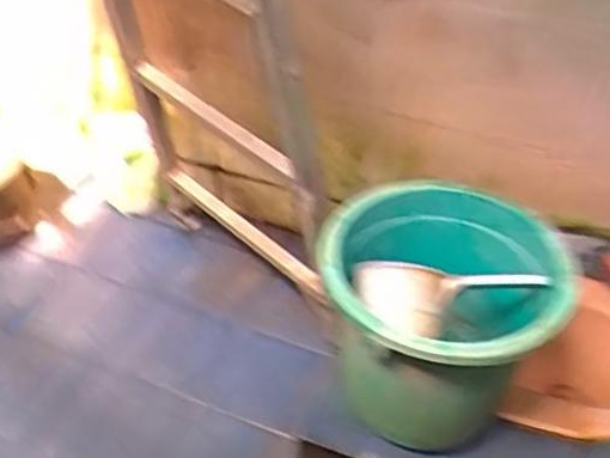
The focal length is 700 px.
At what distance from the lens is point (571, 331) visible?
4.305ft

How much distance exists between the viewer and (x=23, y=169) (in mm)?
1716

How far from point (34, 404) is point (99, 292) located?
0.315 meters

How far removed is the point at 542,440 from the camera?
1072 millimetres

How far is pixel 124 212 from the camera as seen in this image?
5.735 ft

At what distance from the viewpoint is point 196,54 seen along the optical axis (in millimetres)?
1462

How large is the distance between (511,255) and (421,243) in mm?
133

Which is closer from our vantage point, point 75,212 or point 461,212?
point 461,212

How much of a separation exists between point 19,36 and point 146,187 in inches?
18.22

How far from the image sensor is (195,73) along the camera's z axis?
1479mm

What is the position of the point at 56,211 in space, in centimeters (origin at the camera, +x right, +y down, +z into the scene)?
(-61.2, -4.4, 173.3)

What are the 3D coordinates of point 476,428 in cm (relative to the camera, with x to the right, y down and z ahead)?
(27.2, 31.6, 110.2)

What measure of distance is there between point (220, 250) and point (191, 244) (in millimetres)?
79

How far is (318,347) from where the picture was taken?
144.6 centimetres

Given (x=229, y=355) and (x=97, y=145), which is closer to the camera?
(x=229, y=355)

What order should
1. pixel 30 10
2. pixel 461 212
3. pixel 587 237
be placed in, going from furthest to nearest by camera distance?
pixel 30 10 > pixel 587 237 > pixel 461 212

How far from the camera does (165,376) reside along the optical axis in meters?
1.427

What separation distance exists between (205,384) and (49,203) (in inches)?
25.53

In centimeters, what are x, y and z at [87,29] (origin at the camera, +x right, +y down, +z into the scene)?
(-49.5, -45.5, 160.9)

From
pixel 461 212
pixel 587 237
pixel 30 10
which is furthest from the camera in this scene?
pixel 30 10

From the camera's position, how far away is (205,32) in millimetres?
1423

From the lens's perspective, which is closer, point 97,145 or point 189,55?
point 189,55

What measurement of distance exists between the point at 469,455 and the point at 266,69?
0.641 metres
